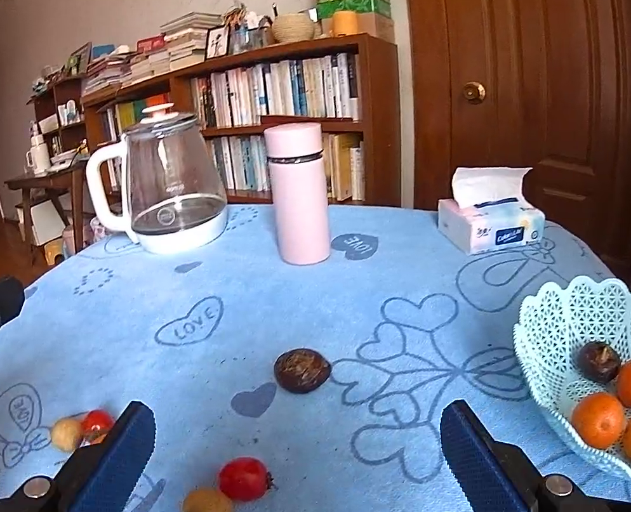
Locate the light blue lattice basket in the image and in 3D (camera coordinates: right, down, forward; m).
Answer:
[616, 297], at (0.277, 0.029, 0.279)

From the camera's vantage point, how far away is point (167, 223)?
1.653 ft

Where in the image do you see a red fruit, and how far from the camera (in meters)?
(244, 478), 0.187 meters

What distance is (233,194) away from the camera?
1472 millimetres

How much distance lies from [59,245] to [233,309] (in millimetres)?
2942

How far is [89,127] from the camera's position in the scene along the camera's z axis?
1793 mm

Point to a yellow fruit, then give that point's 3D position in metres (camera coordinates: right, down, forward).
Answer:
[207,510], at (-0.056, 0.134, 0.169)

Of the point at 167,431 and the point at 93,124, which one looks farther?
the point at 93,124

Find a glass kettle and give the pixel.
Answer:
(165, 190)

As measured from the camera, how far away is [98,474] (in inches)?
2.66

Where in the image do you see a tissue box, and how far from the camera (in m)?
(489,224), 0.451 m

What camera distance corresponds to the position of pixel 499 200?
47.7 centimetres

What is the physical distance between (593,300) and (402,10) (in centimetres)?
114.9

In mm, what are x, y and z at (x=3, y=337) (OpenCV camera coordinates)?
(-359, 83, 336)

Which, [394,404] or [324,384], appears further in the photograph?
[324,384]

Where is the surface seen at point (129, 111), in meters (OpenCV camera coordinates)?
(-0.909, -0.749, 1.705)

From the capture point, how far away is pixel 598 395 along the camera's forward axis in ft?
0.643

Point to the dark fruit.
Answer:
(301, 370)

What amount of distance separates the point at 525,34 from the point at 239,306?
3.724 feet

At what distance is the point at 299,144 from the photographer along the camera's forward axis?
0.408 meters

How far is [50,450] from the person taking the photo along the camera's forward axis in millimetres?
214

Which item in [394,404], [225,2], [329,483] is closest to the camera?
[329,483]

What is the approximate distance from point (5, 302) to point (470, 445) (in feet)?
0.565
